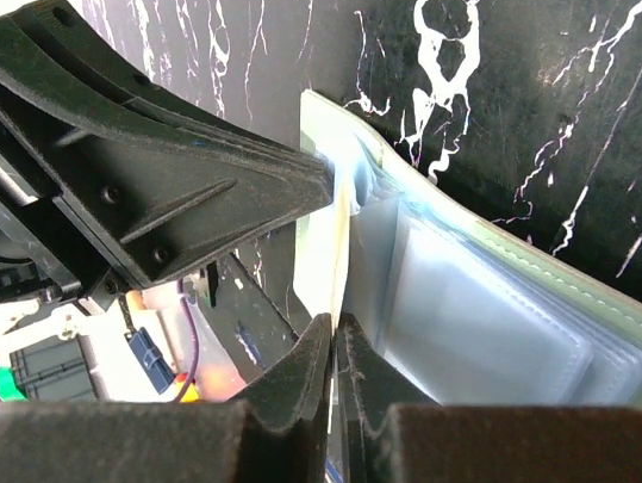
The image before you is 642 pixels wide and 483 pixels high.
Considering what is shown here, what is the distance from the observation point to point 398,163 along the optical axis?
0.144 metres

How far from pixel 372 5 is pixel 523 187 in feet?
0.242

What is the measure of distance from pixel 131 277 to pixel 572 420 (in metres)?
0.181

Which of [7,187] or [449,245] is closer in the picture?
[449,245]

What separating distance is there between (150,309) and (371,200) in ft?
2.324

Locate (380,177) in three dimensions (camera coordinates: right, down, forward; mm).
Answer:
(19, -21, 151)

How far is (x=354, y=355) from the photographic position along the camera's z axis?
0.104 meters

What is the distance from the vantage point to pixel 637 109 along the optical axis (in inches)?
3.48

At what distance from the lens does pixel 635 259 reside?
0.313 feet

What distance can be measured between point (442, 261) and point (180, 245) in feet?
0.363

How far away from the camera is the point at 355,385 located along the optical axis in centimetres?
8.7

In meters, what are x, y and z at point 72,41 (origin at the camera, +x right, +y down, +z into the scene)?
(-0.087, -0.070, 0.168)

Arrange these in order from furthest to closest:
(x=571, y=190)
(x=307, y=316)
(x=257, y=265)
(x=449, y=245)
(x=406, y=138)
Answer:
(x=257, y=265)
(x=307, y=316)
(x=406, y=138)
(x=449, y=245)
(x=571, y=190)

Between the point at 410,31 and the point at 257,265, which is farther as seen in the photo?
the point at 257,265

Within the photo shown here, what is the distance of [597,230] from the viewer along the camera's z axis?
0.101 m

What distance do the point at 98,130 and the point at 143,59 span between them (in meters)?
0.263

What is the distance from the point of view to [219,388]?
1.649 feet

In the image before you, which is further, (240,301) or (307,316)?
(240,301)

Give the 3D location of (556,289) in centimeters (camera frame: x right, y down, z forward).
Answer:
(5.4, 1.1, 10.4)

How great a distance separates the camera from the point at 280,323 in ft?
0.973

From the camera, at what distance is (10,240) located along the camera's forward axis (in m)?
0.183

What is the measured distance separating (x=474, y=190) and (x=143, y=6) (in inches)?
12.36

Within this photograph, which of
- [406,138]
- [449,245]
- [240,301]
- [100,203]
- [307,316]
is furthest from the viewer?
[240,301]
